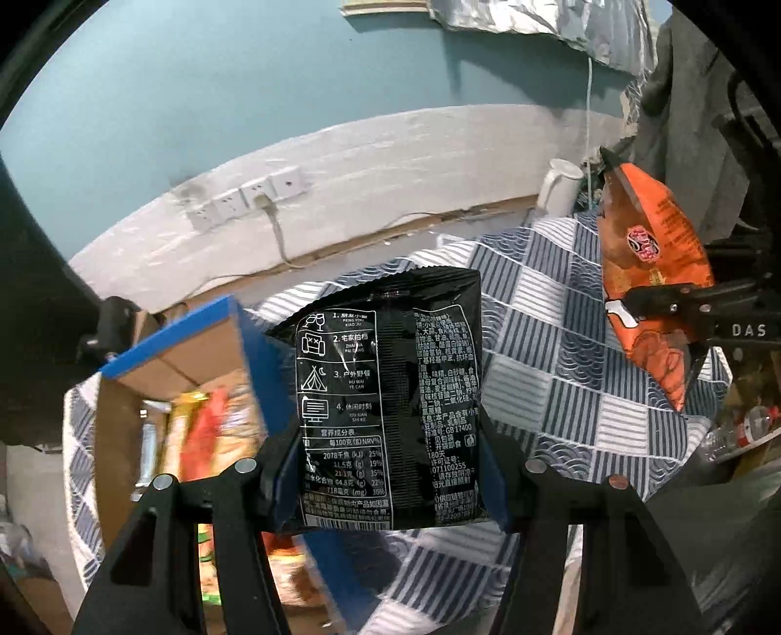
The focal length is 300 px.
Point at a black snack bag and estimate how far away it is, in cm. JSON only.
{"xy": [391, 391], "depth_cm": 9.8}
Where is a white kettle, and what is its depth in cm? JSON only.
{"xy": [559, 188], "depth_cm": 76.3}
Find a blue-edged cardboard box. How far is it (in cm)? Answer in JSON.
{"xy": [181, 357], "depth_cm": 28.3}
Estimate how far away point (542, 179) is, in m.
0.920
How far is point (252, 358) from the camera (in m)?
0.230
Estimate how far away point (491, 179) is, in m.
0.877
